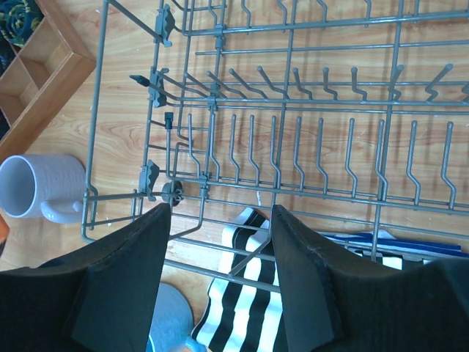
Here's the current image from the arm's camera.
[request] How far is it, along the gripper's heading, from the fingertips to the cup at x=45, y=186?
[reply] Roughly 0.168 m.
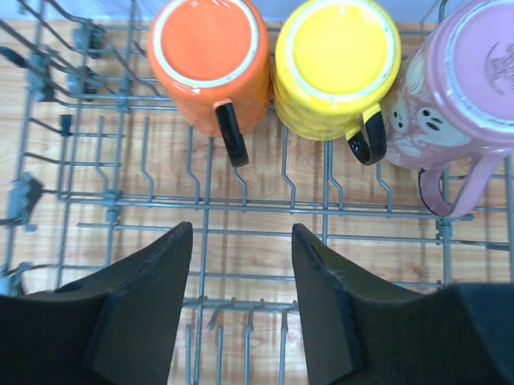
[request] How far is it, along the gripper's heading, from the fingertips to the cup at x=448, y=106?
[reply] Roughly 0.065 m.
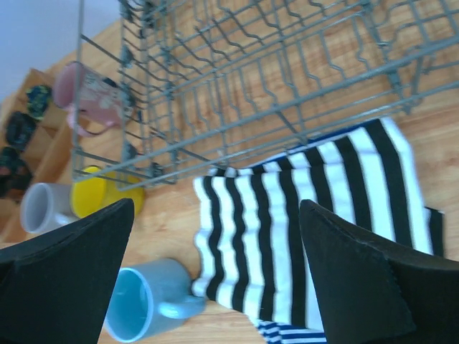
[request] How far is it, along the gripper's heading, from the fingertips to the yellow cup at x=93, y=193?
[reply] Roughly 0.190 m.
